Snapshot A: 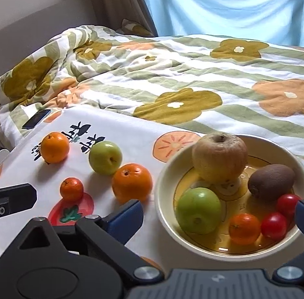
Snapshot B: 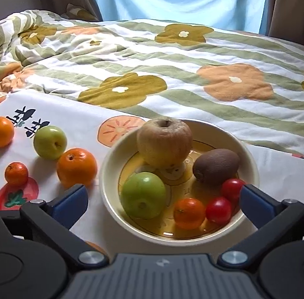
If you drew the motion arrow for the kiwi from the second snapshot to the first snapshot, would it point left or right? right
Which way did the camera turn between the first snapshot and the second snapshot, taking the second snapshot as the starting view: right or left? left
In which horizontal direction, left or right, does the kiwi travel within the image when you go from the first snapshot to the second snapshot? left
